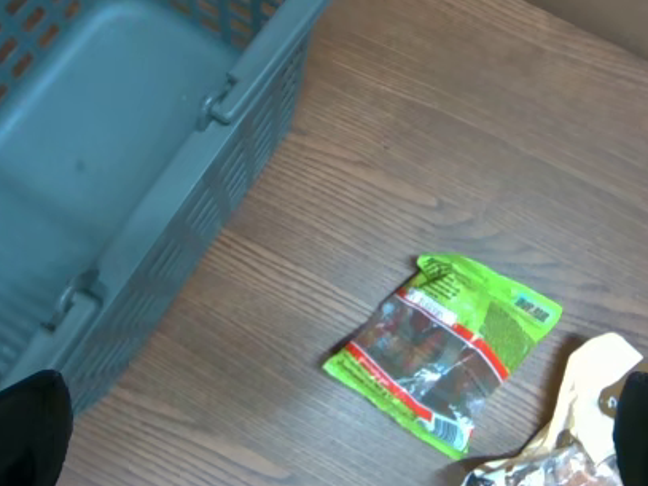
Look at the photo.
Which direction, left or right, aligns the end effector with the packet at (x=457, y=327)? right
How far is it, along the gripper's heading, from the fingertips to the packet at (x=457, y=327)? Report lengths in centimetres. about 28.7cm
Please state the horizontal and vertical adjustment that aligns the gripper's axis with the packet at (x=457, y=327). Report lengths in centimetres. right by 10.4cm / down by 20.6cm
